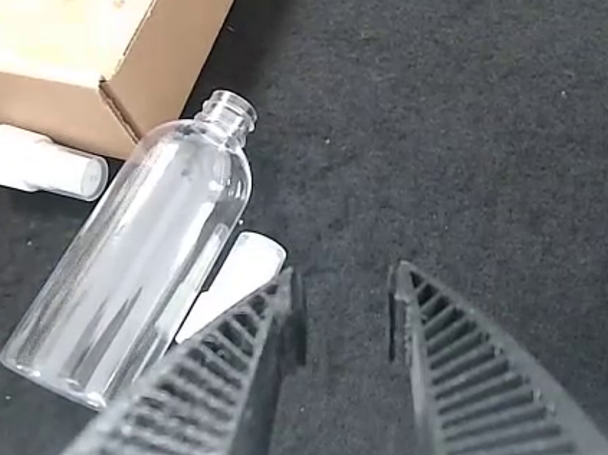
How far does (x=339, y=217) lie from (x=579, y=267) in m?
0.08

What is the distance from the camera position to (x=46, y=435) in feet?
0.68

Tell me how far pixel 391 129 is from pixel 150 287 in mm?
98

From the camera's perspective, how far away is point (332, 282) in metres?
0.21

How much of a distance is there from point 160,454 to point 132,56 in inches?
5.53

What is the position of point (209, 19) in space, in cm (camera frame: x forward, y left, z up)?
(23.7, 3.4, 7.6)

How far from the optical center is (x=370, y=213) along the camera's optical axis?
0.22m

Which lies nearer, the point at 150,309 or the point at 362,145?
the point at 150,309

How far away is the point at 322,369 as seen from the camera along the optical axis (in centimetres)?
20.0

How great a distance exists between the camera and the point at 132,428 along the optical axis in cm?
9.8

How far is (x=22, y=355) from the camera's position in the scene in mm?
183

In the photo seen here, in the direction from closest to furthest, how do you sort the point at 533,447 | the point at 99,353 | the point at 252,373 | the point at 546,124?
the point at 533,447 → the point at 252,373 → the point at 99,353 → the point at 546,124

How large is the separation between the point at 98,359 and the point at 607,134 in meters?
0.17

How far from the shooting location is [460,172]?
21.8cm

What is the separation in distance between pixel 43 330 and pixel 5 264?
0.200ft

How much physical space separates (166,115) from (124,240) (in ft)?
0.18

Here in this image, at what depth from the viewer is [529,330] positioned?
19.4cm

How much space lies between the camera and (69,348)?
184 mm

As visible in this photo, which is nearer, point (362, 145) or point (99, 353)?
point (99, 353)

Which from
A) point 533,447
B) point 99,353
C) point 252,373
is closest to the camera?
point 533,447

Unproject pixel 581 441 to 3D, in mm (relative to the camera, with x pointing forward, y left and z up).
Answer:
(82, -35, -27)

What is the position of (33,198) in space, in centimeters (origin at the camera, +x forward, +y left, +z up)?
(24.3, 9.7, 1.1)

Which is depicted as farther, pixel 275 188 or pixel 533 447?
pixel 275 188
